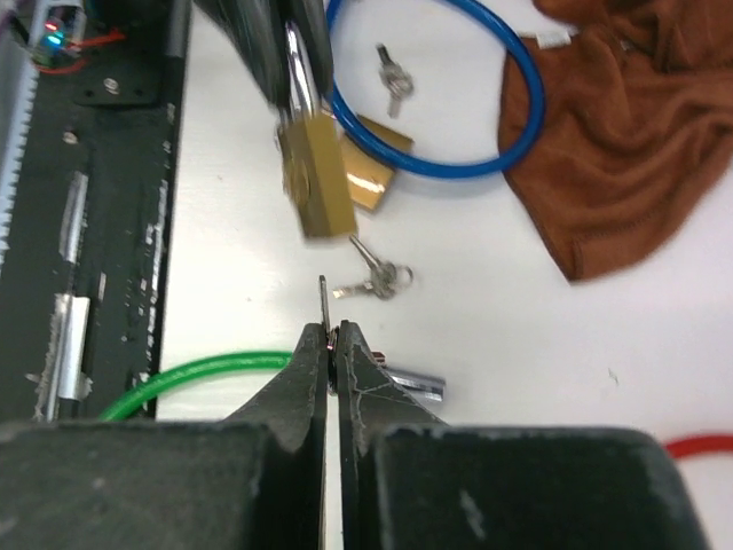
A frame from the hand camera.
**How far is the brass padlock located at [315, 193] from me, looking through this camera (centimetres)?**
11.7 centimetres.

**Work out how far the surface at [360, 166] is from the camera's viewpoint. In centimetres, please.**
36.2 centimetres.

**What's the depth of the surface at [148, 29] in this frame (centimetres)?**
40.1 centimetres.

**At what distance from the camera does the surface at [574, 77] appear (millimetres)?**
390 millimetres.

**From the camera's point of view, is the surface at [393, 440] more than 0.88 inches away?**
Yes.

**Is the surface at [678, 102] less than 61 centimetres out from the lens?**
Yes.

